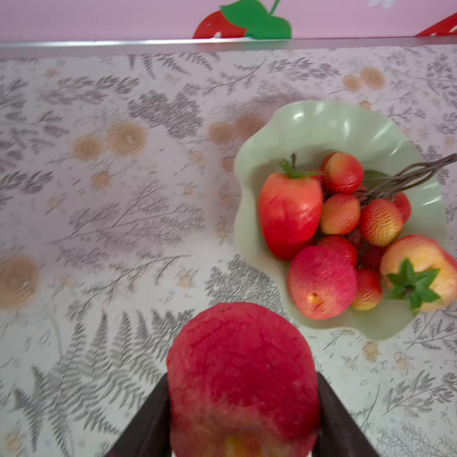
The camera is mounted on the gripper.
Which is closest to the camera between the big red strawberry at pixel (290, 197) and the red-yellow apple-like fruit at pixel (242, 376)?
Between the big red strawberry at pixel (290, 197) and the red-yellow apple-like fruit at pixel (242, 376), the one closer to the camera is the red-yellow apple-like fruit.
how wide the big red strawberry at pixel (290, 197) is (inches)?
The big red strawberry at pixel (290, 197) is roughly 2.3 in across.
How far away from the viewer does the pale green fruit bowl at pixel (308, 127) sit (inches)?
The z-distance from the camera to the pale green fruit bowl at pixel (308, 127) is 10.5 in.
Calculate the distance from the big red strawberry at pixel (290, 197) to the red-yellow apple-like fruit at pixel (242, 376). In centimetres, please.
The estimated distance from the red-yellow apple-like fruit at pixel (242, 376) to the big red strawberry at pixel (290, 197) is 17.4 cm.
